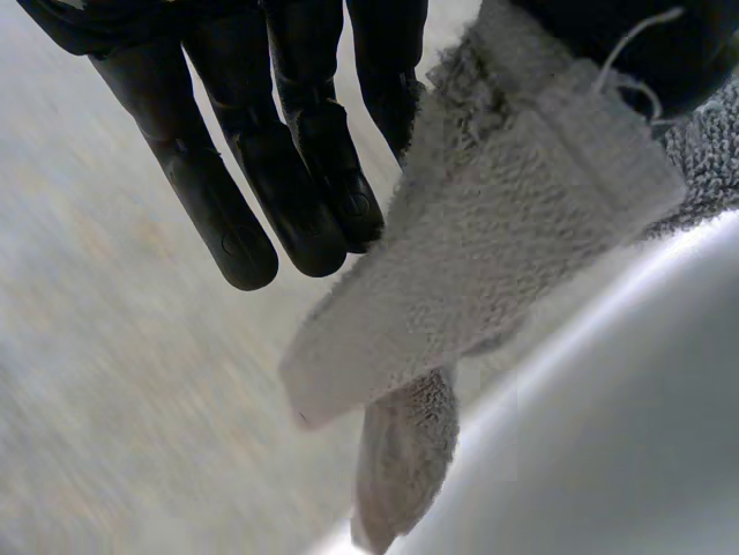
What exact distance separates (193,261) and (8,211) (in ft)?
0.632

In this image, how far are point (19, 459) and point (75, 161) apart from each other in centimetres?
31.6

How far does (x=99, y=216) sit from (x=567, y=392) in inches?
21.42

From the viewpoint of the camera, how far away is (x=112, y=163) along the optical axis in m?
0.497

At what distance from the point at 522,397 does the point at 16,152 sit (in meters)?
0.619

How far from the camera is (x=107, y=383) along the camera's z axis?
1.568 ft

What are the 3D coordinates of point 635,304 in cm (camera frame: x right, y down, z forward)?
(32.2, 2.8, 54.7)

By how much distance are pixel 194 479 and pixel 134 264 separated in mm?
244

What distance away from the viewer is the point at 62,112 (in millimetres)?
491

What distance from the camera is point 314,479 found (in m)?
0.522

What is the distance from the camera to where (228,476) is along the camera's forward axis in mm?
501

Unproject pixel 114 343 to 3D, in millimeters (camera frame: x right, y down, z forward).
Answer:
(-273, 67, 482)

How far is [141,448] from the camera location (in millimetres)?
483

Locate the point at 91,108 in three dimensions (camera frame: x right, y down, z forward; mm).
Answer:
(-309, -192, 498)

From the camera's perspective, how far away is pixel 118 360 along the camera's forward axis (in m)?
0.481

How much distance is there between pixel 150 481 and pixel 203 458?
0.190 feet

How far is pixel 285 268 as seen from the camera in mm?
529

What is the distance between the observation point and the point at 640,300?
0.549 metres
